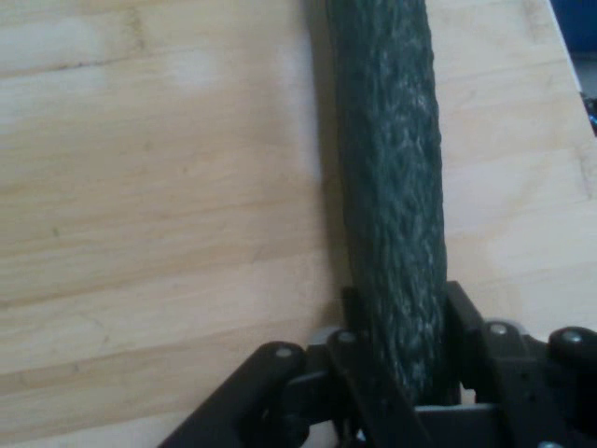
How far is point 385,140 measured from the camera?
0.558 ft

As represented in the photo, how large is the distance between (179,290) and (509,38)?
0.177m

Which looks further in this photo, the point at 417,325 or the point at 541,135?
the point at 541,135

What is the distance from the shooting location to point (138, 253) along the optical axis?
0.684ft

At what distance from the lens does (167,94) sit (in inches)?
8.86

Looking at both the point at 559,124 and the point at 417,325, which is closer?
the point at 417,325

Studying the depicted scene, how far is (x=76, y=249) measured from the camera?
0.208 m

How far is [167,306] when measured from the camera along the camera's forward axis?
20.4 cm

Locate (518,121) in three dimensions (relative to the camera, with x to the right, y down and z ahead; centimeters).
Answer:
(9.1, -4.2, 23.7)

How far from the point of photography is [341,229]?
0.214m

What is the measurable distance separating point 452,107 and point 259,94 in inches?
3.20

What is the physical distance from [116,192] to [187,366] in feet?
0.230

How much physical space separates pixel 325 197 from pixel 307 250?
0.073 ft

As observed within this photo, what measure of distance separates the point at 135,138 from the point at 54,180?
0.034 metres

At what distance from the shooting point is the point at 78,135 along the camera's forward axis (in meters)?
0.219

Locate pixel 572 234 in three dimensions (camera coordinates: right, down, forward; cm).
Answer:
(10.8, 0.5, 22.4)

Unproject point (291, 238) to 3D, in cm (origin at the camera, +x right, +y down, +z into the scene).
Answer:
(-0.3, 0.6, 21.3)

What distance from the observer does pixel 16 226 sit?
0.209 m

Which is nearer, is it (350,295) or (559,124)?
(350,295)

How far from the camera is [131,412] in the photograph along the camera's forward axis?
7.69 inches

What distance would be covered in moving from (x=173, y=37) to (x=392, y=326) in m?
0.148
